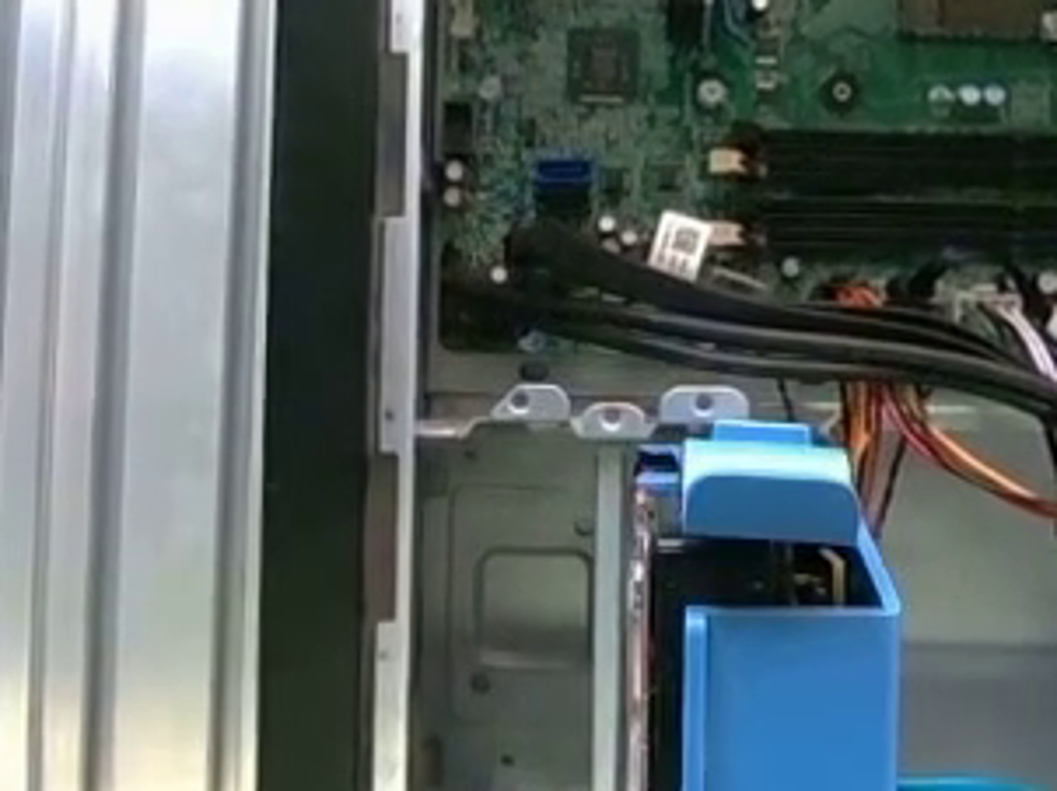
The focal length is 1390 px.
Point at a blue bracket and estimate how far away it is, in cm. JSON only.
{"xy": [785, 684], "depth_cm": 12.6}
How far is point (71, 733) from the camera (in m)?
0.425
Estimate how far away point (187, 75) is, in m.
0.432
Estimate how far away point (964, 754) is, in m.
0.425
